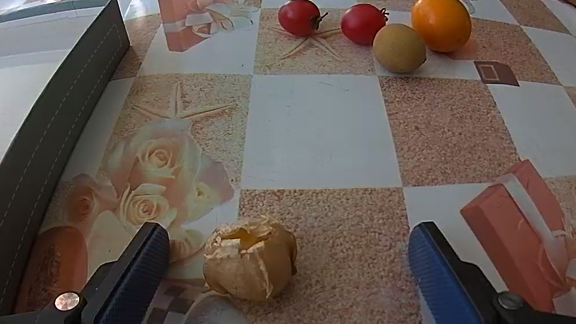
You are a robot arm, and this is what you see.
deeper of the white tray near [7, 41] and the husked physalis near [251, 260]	the white tray
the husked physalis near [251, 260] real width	26 millimeters
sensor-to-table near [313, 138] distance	149 millimeters
